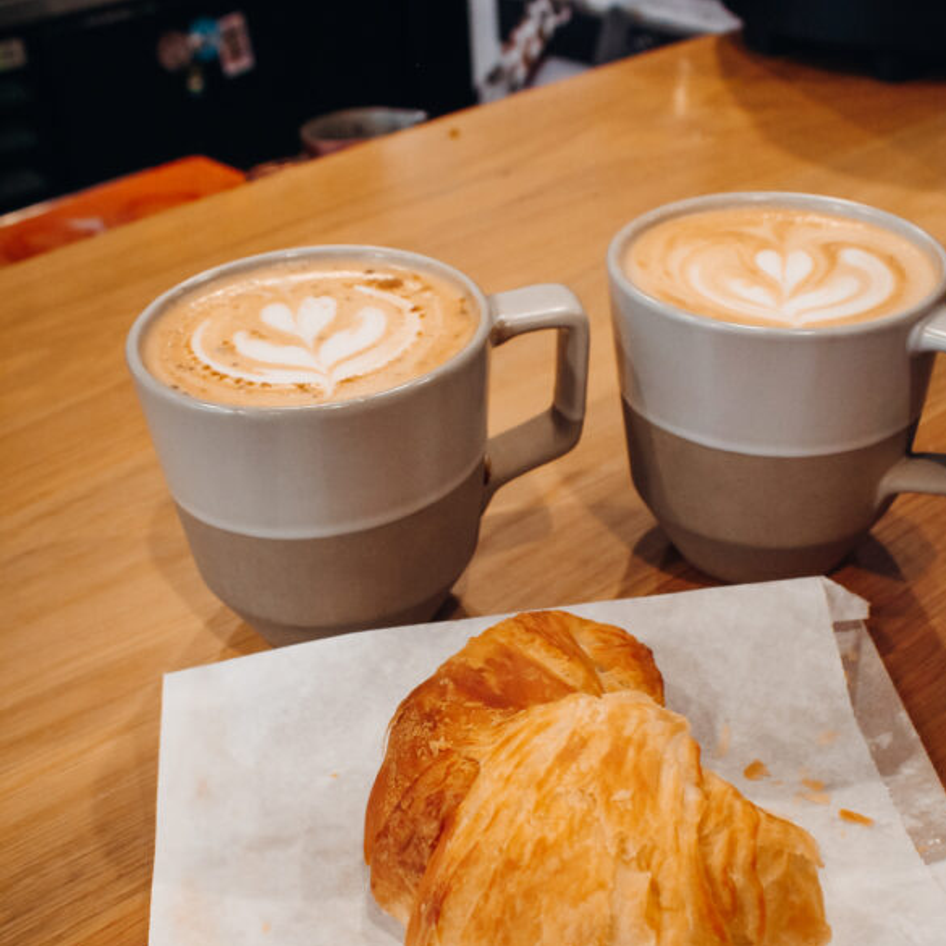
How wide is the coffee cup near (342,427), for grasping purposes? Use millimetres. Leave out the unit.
98

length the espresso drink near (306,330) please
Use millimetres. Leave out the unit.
87

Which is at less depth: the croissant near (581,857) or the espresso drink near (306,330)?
croissant

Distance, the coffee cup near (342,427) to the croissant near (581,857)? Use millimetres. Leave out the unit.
122

